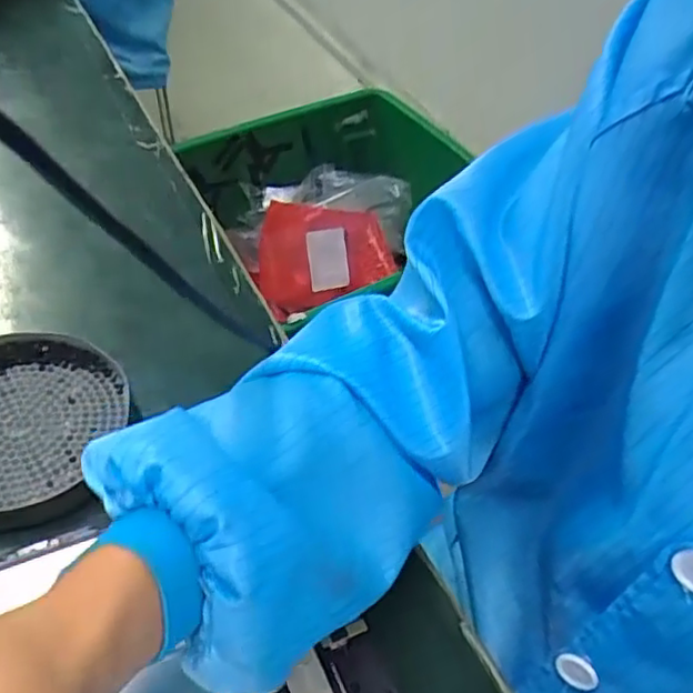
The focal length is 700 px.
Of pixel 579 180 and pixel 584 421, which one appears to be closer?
pixel 579 180

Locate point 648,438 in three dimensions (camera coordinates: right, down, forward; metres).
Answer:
(0.121, 0.037, 0.282)

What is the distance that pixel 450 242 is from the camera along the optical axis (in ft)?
1.05

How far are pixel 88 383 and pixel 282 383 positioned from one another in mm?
150

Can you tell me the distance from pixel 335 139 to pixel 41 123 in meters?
0.41

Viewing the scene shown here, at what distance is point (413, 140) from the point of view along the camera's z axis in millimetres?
940

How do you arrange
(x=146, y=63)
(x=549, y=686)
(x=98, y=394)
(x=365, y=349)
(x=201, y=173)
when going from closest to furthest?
(x=365, y=349) < (x=549, y=686) < (x=98, y=394) < (x=201, y=173) < (x=146, y=63)

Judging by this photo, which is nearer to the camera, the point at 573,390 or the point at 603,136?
the point at 603,136

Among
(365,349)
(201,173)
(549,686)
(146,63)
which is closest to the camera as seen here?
(365,349)

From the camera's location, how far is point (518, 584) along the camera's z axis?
40.8cm

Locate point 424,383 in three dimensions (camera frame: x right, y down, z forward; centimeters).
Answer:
(3.6, 1.7, 32.4)

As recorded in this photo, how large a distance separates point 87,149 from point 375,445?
1.185ft

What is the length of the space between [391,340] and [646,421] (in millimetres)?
115

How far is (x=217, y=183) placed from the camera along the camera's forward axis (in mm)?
817

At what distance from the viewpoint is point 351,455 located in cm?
28.4

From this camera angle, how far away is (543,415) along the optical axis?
0.34 m

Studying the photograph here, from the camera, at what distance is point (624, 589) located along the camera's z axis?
286 mm

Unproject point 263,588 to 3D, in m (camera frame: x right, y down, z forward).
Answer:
(-0.026, 0.075, 0.218)

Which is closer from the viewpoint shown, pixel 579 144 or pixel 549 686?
pixel 579 144

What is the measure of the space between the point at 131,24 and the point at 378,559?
99.8cm

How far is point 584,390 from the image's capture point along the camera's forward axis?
1.101 feet

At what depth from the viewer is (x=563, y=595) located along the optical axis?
33.8 cm

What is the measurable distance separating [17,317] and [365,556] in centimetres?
27.4
